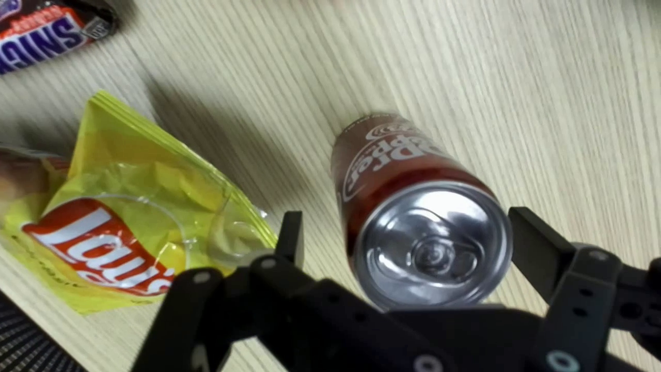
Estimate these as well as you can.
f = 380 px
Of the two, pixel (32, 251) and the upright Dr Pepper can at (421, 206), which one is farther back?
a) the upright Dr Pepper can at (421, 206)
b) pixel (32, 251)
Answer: b)
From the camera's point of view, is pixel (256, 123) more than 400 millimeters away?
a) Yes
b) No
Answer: b)
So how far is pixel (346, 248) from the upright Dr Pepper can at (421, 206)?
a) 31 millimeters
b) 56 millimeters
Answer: a)
